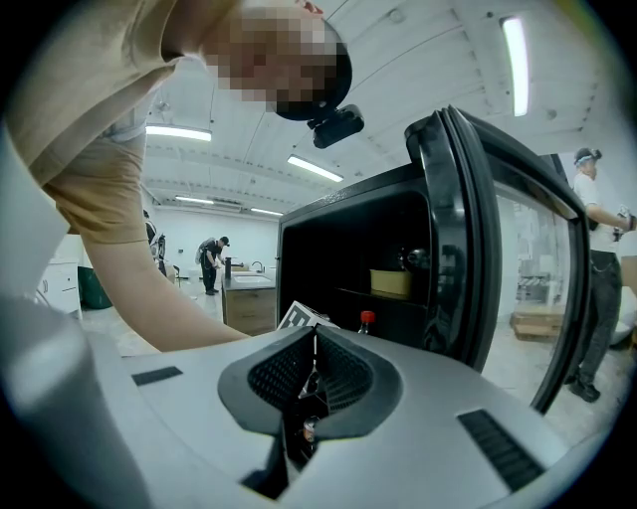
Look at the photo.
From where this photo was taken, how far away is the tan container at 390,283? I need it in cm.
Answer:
Close to 29.5 cm.
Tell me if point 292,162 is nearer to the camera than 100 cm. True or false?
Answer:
False.
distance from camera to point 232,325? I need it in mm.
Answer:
About 730 mm.
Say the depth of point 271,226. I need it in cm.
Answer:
Somewhere near 431.7 cm.
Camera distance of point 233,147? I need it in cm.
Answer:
The camera is 209.2 cm from point 233,147.
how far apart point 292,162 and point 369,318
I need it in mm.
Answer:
I'd say 2548 mm.
